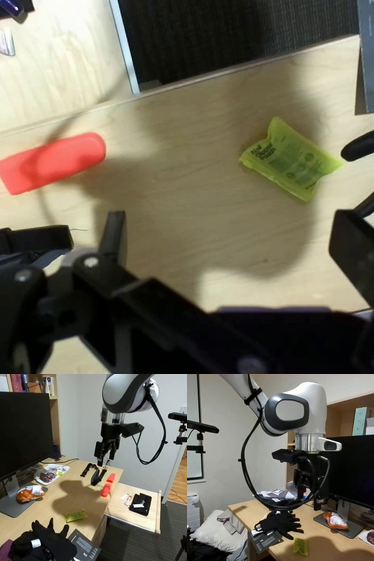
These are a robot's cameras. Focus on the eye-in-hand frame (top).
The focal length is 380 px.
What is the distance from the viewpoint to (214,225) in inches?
18.23

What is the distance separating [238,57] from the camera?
114.5 centimetres

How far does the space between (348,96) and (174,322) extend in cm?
39.1

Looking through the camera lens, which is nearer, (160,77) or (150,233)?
(150,233)

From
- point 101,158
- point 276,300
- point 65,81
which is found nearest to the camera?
point 101,158

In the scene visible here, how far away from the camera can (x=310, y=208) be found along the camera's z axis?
1.524 ft

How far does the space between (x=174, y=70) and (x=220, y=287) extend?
0.799 m

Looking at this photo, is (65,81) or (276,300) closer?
(65,81)

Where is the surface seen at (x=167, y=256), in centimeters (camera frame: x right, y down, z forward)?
(-2.5, 8.7, 47.5)

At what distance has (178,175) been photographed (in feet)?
1.418

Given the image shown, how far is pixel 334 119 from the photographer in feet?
1.382

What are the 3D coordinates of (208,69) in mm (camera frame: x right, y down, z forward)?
(61, -352, 1148)

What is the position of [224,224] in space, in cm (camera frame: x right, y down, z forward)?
(4.4, 4.6, 46.4)

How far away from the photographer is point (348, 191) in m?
0.460

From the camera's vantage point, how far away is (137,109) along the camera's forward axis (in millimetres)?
397

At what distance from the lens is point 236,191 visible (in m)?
0.447

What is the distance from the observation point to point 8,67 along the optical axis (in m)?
0.437

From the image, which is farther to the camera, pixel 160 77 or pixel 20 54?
pixel 160 77

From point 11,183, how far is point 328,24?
105.5 centimetres

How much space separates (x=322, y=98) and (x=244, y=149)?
0.311ft

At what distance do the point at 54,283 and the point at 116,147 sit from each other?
312mm

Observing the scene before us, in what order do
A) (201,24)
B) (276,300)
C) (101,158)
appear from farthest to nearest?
(201,24)
(276,300)
(101,158)

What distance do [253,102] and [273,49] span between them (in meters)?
0.828
